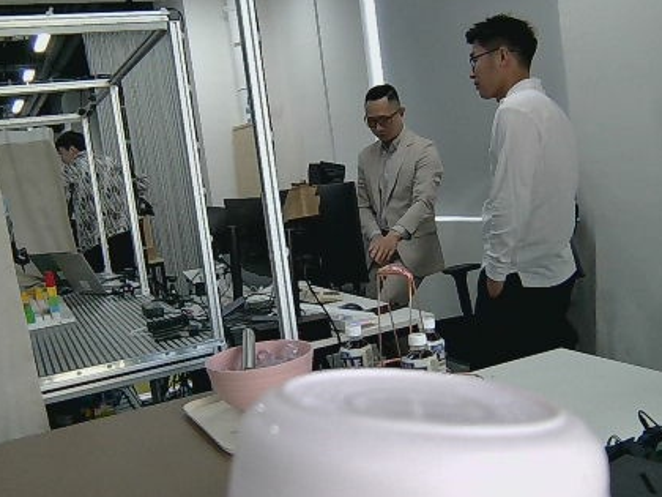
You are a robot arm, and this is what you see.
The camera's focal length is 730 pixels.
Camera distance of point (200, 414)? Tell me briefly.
Along the camera's viewing axis, point (200, 414) is 1.31m out.
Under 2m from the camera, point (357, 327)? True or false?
True
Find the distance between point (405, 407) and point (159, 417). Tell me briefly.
The real-world distance between point (405, 407) and point (159, 417) is approximately 1.22m.
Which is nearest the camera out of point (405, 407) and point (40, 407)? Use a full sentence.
Of point (405, 407) and point (40, 407), the camera is closer to point (405, 407).
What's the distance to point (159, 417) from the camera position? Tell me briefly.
The photo places point (159, 417) at a depth of 1.35m.
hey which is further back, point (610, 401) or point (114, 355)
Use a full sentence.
Of the two, point (610, 401) and point (114, 355), the farther is point (114, 355).
